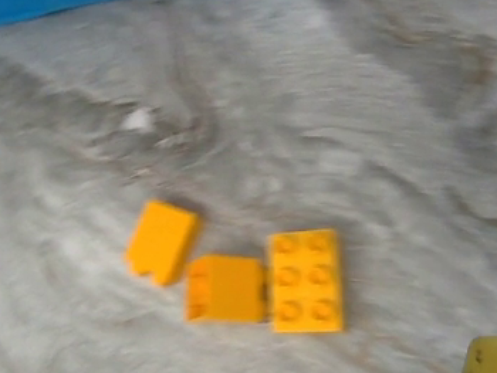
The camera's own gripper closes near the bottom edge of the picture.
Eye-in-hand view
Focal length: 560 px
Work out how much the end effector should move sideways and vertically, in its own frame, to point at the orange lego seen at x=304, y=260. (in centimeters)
5.7 centimeters right; 8.6 centimeters down
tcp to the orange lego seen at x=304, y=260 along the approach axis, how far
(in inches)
5.9 inches
